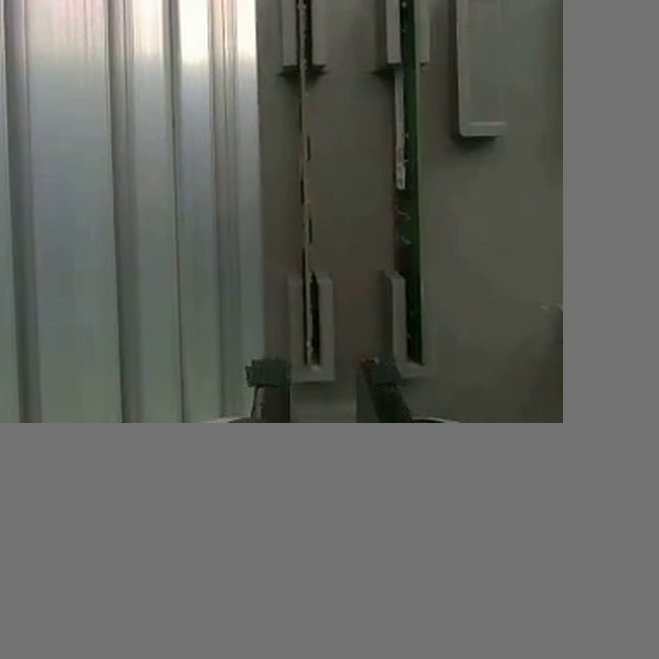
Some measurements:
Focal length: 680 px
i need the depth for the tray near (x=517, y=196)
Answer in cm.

25.8 centimetres

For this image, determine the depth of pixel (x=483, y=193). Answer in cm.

25.7 centimetres

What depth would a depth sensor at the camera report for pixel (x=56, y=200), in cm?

26.4 centimetres

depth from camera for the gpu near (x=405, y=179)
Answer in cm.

24.2 centimetres

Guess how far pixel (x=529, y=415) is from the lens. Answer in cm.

26.5 centimetres

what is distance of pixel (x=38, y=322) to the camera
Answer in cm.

26.7 centimetres

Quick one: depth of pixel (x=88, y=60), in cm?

26.0 centimetres

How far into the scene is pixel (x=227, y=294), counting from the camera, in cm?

26.9 centimetres

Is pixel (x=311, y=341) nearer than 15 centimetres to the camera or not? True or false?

False

